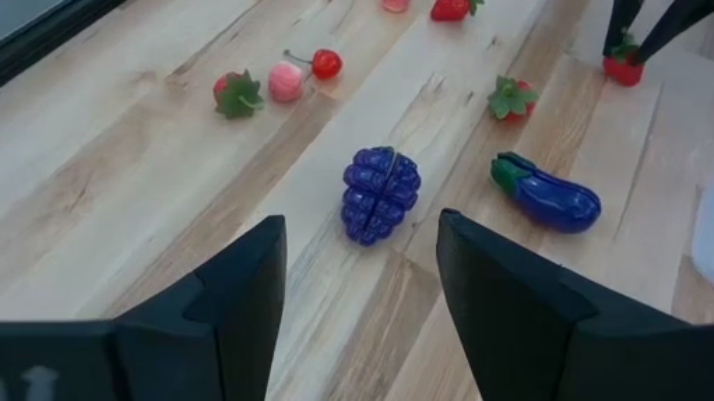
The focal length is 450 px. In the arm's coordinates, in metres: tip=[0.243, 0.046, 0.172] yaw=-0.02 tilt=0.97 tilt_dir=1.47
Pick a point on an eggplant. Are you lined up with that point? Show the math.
Eggplant: at (548, 193)
Where the gripper would land if it went straight down: (299, 372)
Offset right in the picture ≈ 0.161 m
Offset up in the picture ≈ 0.107 m
Picture right, in the arm's axes = (cos(yaw), sin(yaw)) = (cos(-0.02), sin(-0.02)) = (1.000, -0.020)
Picture up, in the arm's axes = (-sin(yaw), cos(yaw)) = (0.020, 1.000)
Move = offset right × picture right + offset up × picture up = 0.161 × (1.000, -0.020) + 0.107 × (0.020, 1.000) = (0.163, 0.104) m
New position = tip + move = (0.243, 0.046) + (0.163, 0.104) = (0.406, 0.150) m
Length of the move = √(0.163² + 0.104²) = 0.193 m
Lined up (within 0.02 m)? 0.193 ≥ 0.02, so no
